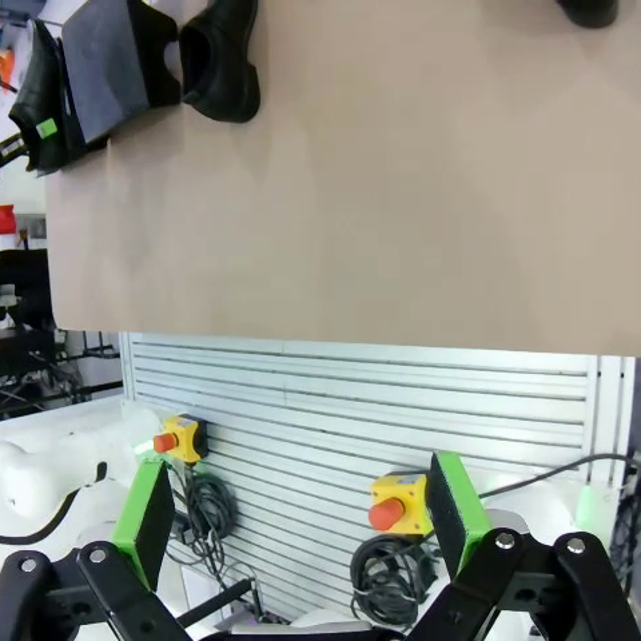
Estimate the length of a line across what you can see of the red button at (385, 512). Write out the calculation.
Real size ≈ 4.8 cm
Edges: (372, 526), (398, 500)
Apparent size = √((398 − 372)² + (526 − 500)²) = 37 px
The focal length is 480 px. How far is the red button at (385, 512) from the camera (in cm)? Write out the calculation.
Depth = focal length × real size ÷ apparent size = 480 × 4.8 ÷ 37 = 62.3 cm
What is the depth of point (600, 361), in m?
0.487
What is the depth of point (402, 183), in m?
0.480
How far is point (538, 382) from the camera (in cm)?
54.0
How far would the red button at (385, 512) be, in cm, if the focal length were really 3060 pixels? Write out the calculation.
Depth = focal length × real size ÷ apparent size = 3060 × 4.8 ÷ 37 = 397.0 cm
